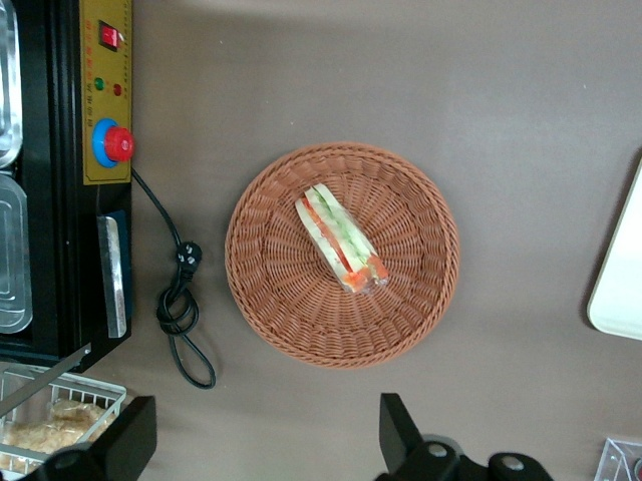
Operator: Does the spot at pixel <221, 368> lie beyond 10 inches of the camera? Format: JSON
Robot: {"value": true}
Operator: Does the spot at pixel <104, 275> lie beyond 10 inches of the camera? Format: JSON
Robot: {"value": true}
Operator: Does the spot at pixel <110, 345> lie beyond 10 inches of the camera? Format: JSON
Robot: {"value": true}
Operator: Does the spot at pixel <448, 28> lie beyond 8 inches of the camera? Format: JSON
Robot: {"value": true}
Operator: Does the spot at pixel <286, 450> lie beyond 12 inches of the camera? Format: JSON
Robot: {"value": true}
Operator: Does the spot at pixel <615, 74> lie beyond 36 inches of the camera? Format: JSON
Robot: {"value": false}
